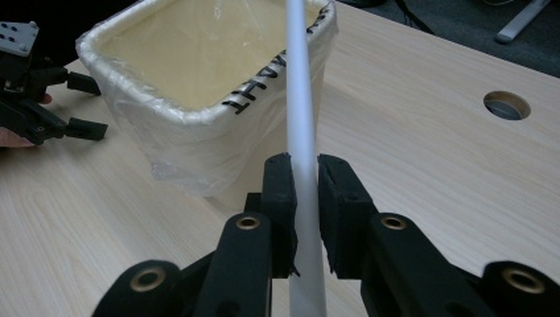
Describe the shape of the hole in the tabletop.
The hole is round.

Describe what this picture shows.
A black gripper holds a long white rod above a light wooden table, with a plastic-lined bin behind it and another black gripper at the left.

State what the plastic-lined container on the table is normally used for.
holding rubbish

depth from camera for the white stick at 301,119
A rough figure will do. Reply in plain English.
Roughly 12 centimetres.

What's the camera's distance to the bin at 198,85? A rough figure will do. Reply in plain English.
Looks like 34 centimetres.

